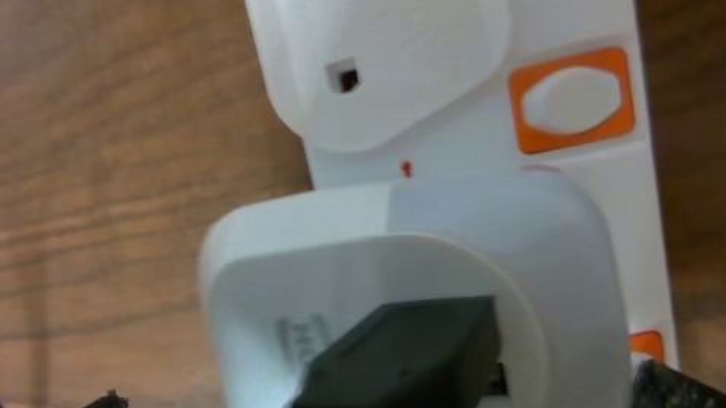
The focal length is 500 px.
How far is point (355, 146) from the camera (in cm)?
9.7
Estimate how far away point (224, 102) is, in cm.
13.6
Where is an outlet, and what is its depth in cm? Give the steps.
Position in the image: (384, 40)
Edge pixels: (261, 61), (503, 61)
Apparent size = 503 - 261 = 242 px
Real size ≈ 4.6 cm
Distance = focal length × real size / apparent size = 500 × 4.6 / 242 = 9.5 cm
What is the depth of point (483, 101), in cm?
8.8
